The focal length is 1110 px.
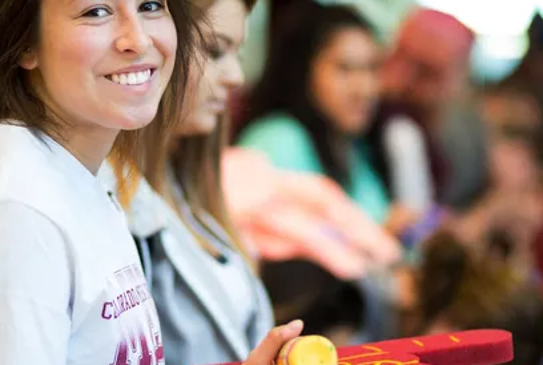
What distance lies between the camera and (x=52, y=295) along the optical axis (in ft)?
3.28

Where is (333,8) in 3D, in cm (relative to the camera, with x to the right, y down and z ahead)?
(18, -51, 323)

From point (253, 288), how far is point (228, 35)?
40cm

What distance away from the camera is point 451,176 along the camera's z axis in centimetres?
436

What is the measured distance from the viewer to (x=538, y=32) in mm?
5936

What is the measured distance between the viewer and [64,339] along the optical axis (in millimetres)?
1009

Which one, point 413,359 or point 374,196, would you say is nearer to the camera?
point 413,359

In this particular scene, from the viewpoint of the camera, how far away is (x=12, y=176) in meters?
1.04

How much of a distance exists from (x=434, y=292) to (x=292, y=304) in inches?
16.8

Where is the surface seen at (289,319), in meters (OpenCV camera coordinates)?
(0.04, 0.29, 2.34)

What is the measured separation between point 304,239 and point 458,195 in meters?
1.83

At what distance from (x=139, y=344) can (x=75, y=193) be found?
0.16 metres

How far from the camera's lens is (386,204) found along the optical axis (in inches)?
141

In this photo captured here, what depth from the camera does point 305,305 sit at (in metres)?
2.43

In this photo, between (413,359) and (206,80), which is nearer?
(413,359)

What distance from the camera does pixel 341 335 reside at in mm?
2530

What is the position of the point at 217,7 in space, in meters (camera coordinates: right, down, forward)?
(-0.08, -0.26, 1.68)

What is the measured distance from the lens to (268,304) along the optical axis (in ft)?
5.80

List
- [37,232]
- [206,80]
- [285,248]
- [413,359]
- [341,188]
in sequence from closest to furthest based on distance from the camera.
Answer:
1. [37,232]
2. [413,359]
3. [206,80]
4. [285,248]
5. [341,188]

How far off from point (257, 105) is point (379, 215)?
65 cm

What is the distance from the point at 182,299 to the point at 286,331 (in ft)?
2.06

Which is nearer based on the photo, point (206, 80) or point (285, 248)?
point (206, 80)

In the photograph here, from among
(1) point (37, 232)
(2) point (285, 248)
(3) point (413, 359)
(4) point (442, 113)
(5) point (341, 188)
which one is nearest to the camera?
(1) point (37, 232)
